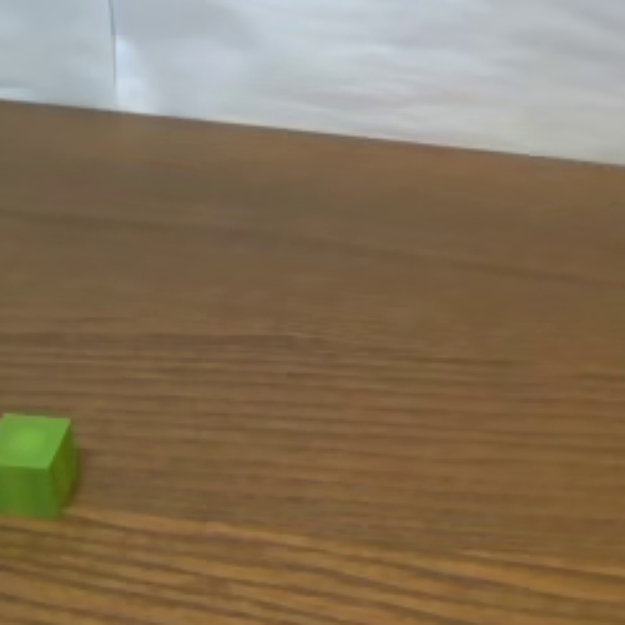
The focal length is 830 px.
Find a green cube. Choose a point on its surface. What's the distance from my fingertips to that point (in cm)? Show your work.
Where the fingertips would meet: pixel (366, 549), depth ≈ 9.9 cm
Green cube: pixel (28, 454), depth ≈ 30.3 cm
Ahead = object depth − fingertip depth = 30.3 − 9.9 = 20.4 cm
Right of the fingertips ≈ -12.4 cm
Down from the fingertips ≈ 2.8 cm
Total distance = √(ahead² + right² + down²) = √(20.4² + (-12.4)² + 2.8²) = 24.0 cm
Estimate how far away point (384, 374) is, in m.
0.399
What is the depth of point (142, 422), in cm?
35.6
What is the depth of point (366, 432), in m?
0.363
